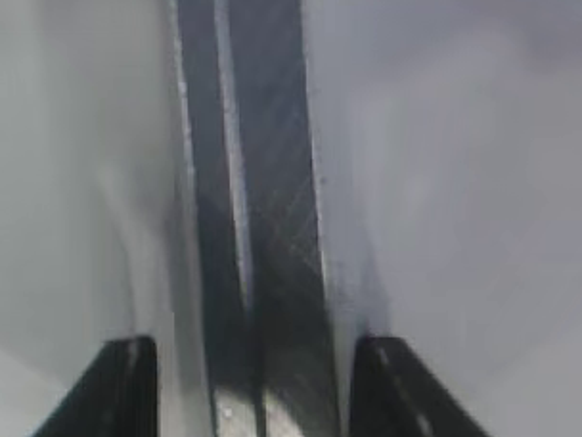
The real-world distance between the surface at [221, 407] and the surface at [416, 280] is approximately 3.5 cm.
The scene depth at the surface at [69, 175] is 12.7 cm.
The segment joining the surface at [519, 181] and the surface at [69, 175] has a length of 6.6 cm.
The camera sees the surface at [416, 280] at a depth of 14.3 cm.
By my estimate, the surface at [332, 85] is 12.7 cm from the camera.
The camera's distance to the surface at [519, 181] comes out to 14.3 cm.
